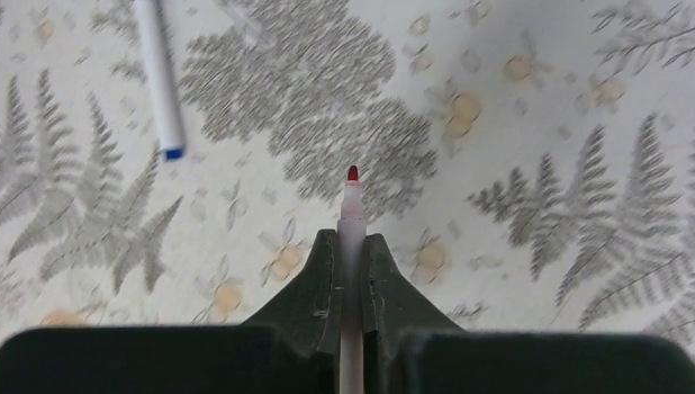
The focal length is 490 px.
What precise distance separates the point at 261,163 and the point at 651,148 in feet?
0.50

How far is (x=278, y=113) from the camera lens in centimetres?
20.7

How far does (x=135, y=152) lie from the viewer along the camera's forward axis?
228 millimetres

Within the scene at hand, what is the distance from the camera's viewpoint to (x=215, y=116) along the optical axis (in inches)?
8.48

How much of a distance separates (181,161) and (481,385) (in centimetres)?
21.0

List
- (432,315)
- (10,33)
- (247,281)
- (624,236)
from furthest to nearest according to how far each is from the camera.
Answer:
(10,33), (247,281), (624,236), (432,315)

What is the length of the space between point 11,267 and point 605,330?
282 mm

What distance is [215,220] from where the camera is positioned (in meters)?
0.22

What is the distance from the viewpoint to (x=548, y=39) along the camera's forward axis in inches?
6.95

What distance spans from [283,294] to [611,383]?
0.07 m

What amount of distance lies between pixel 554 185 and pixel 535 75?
0.136ft

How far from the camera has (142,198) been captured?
229 millimetres

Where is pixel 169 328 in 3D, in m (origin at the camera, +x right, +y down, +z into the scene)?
(-0.013, 0.010, 0.036)

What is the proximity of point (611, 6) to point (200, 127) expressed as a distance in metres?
0.17

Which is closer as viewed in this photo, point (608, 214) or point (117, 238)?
point (608, 214)

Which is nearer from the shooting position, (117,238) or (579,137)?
(579,137)

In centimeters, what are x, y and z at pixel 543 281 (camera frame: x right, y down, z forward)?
(7.5, 3.3, 18.5)

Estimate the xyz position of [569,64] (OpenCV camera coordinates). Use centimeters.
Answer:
(8.2, -4.9, 17.5)

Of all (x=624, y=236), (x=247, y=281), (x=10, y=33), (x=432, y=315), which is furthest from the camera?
(x=10, y=33)

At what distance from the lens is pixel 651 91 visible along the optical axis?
0.17m

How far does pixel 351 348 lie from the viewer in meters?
0.10

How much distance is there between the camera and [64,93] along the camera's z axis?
0.24m

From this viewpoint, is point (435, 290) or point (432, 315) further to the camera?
point (435, 290)
